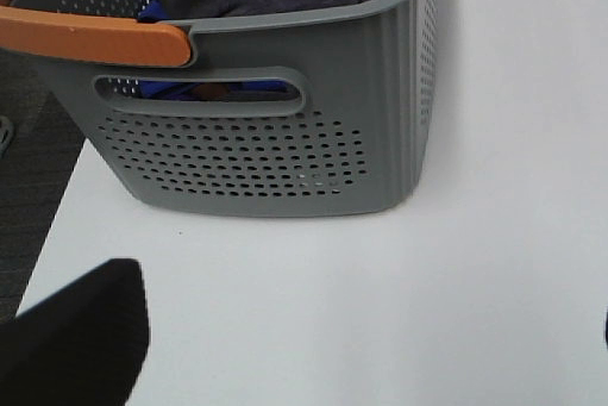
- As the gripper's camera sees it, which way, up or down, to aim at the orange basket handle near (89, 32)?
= up
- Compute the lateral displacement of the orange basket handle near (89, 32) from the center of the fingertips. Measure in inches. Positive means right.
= -5.5
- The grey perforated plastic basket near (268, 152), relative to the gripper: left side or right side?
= left
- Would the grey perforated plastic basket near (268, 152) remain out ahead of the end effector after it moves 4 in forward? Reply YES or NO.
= YES
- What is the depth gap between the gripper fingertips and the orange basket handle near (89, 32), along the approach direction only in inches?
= 7.7
